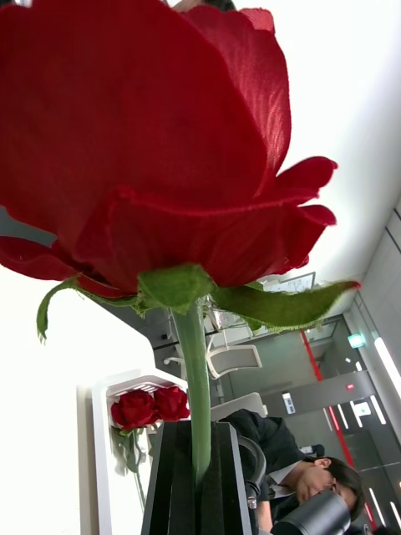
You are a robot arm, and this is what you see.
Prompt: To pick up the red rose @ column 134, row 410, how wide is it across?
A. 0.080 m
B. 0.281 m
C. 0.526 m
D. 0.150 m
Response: A

